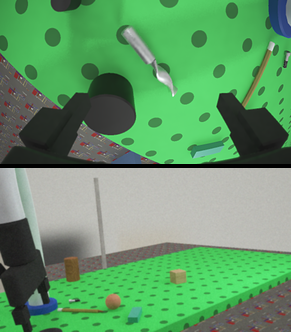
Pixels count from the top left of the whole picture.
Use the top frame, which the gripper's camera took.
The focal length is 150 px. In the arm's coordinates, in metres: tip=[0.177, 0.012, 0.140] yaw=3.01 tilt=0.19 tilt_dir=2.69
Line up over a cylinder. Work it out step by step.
Cylinder: pixel (110, 105)
Spot straight below the gripper: (143, 65)
Gap right in the picture ≈ -0.032 m
Gap up in the picture ≈ -0.014 m
Picture right, in the arm's axes = (cos(yaw), sin(yaw)) = (cos(3.01), sin(3.01)) = (-0.991, 0.131)
Picture up, in the arm's axes = (-sin(yaw), cos(yaw)) = (-0.131, -0.991)
Move = gap right · picture right + gap up · picture up = -0.032 · (-0.991, 0.131) + (-0.014) · (-0.131, -0.991) = (0.034, 0.010) m
Target = tip + move = (0.177, 0.012) + (0.034, 0.010) = (0.211, 0.022) m
Length of the move = √(0.034² + 0.010²) = 0.035 m
Lined up to begin with (within 0.02 m)? 0.035 ≥ 0.02, so no
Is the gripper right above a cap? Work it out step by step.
Cap: pixel (65, 0)
Spot straight below the gripper: (143, 65)
Gap right in the picture ≈ -0.060 m
Gap up in the picture ≈ 0.070 m
Picture right, in the arm's axes = (cos(yaw), sin(yaw)) = (cos(3.01), sin(3.01)) = (-0.991, 0.131)
Picture up, in the arm's axes = (-sin(yaw), cos(yaw)) = (-0.131, -0.991)
Move = gap right · picture right + gap up · picture up = -0.060 · (-0.991, 0.131) + 0.070 · (-0.131, -0.991) = (0.050, -0.077) m
Target = tip + move = (0.177, 0.012) + (0.050, -0.077) = (0.227, -0.065) m
Length of the move = √(0.050² + (-0.077)²) = 0.092 m
Lined up (within 0.02 m)? 0.092 ≥ 0.02, so no
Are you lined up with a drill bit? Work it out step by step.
Drill bit: pixel (147, 56)
Spot straight below the gripper: (143, 65)
Gap right in the picture ≈ 0.004 m
Gap up in the picture ≈ 0.015 m
Picture right, in the arm's axes = (cos(yaw), sin(yaw)) = (cos(3.01), sin(3.01)) = (-0.991, 0.131)
Picture up, in the arm's axes = (-sin(yaw), cos(yaw)) = (-0.131, -0.991)
Move = gap right · picture right + gap up · picture up = 0.004 · (-0.991, 0.131) + 0.015 · (-0.131, -0.991) = (-0.006, -0.014) m
Target = tip + move = (0.177, 0.012) + (-0.006, -0.014) = (0.171, -0.002) m
Length of the move = √((-0.006)² + (-0.014)²) = 0.015 m
Lined up (within 0.02 m)? 0.015 < 0.02, so yes
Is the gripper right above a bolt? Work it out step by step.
Bolt: pixel (285, 59)
Spot straight below the gripper: (143, 65)
Gap right in the picture ≈ 0.245 m
Gap up in the picture ≈ 0.000 m
Picture right, in the arm's axes = (cos(yaw), sin(yaw)) = (cos(3.01), sin(3.01)) = (-0.991, 0.131)
Picture up, in the arm's axes = (-sin(yaw), cos(yaw)) = (-0.131, -0.991)
Move = gap right · picture right + gap up · picture up = 0.245 · (-0.991, 0.131) + 0.000 · (-0.131, -0.991) = (-0.243, 0.032) m
Target = tip + move = (0.177, 0.012) + (-0.243, 0.032) = (-0.066, 0.044) m
Length of the move = √((-0.243)² + 0.032²) = 0.245 m
Lined up (within 0.02 m)? 0.245 ≥ 0.02, so no
